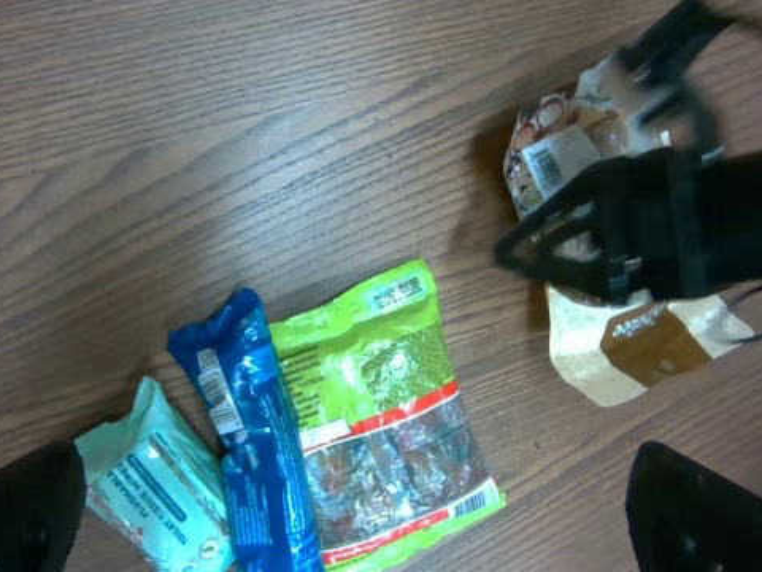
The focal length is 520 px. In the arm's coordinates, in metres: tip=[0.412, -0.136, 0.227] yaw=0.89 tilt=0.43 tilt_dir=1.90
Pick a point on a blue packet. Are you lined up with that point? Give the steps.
Blue packet: pixel (221, 348)
Where the gripper would land: (261, 313)
Gap right in the image ~ -0.023 m
Gap up in the image ~ -0.017 m
Image right, in the arm's axes = (cos(yaw), sin(yaw)) = (cos(0.89), sin(0.89)) = (0.629, 0.777)
Image up, in the arm's axes = (-sin(yaw), cos(yaw)) = (-0.777, 0.629)
Move = gap right * image right + gap up * image up = -0.023 * (0.629, 0.777) + (-0.017) * (-0.777, 0.629) = (-0.001, -0.029) m
Goal = tip + move = (0.412, -0.136) + (-0.001, -0.029) = (0.411, -0.165) m
Distance to move = sqrt((-0.001)**2 + (-0.029)**2) = 0.029 m
Lined up (within 0.02 m)? 0.029 >= 0.02, so no
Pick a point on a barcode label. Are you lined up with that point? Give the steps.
Barcode label: pixel (404, 291)
Where the gripper would land: (261, 313)
Gap right in the image ~ 0.091 m
Gap up in the image ~ 0.010 m
Image right, in the arm's axes = (cos(yaw), sin(yaw)) = (cos(0.89), sin(0.89)) = (0.629, 0.777)
Image up, in the arm's axes = (-sin(yaw), cos(yaw)) = (-0.777, 0.629)
Move = gap right * image right + gap up * image up = 0.091 * (0.629, 0.777) + 0.010 * (-0.777, 0.629) = (0.049, 0.077) m
Goal = tip + move = (0.412, -0.136) + (0.049, 0.077) = (0.461, -0.059) m
Distance to move = sqrt(0.049**2 + 0.077**2) = 0.091 m
Lined up (within 0.02 m)? 0.091 >= 0.02, so no
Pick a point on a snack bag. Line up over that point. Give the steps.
Snack bag: pixel (153, 494)
Where the gripper would land: (261, 313)
Gap right in the image ~ -0.061 m
Gap up in the image ~ -0.098 m
Image right, in the arm's axes = (cos(yaw), sin(yaw)) = (cos(0.89), sin(0.89)) = (0.629, 0.777)
Image up, in the arm's axes = (-sin(yaw), cos(yaw)) = (-0.777, 0.629)
Move = gap right * image right + gap up * image up = -0.061 * (0.629, 0.777) + (-0.098) * (-0.777, 0.629) = (0.038, -0.109) m
Goal = tip + move = (0.412, -0.136) + (0.038, -0.109) = (0.450, -0.245) m
Distance to move = sqrt(0.038**2 + (-0.109)**2) = 0.115 m
Lined up before the move (within 0.02 m)? 0.115 >= 0.02, so no
